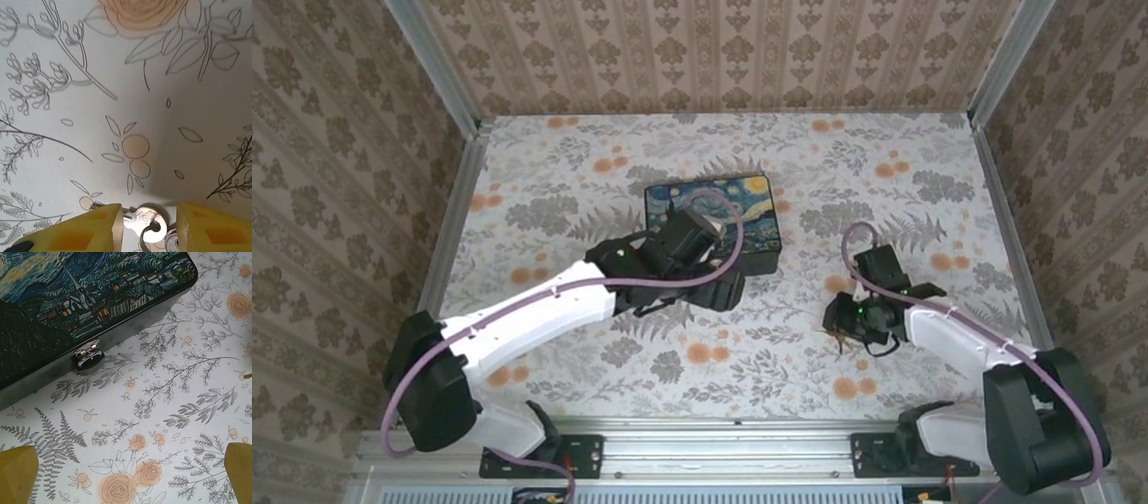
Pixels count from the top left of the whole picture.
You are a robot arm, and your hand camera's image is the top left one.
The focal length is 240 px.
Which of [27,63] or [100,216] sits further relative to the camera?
[27,63]

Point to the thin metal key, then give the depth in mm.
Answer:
(144, 216), 106 mm

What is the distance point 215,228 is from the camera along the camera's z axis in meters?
0.07

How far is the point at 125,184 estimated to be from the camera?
107 mm

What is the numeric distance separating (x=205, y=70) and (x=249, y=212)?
0.06m

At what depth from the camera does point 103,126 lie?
0.344 feet

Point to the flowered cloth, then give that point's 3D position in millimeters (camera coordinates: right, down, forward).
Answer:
[223,100], at (35, -9, 81)

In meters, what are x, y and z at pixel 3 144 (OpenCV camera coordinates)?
(-0.067, 0.010, 0.135)

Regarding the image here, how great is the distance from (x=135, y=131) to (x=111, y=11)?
4.9 cm

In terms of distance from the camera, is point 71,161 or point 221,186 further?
point 71,161

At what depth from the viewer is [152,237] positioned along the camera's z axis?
0.11 meters

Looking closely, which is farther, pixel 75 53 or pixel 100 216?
pixel 75 53

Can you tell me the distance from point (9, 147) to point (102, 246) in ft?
0.31

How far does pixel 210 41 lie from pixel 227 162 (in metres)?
0.04

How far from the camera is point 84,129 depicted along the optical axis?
11.0cm

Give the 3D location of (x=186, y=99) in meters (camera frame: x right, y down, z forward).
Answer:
(0.023, -0.010, 0.087)

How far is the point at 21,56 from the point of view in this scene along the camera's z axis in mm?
116

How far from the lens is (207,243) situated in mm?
61

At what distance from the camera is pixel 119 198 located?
0.361 ft
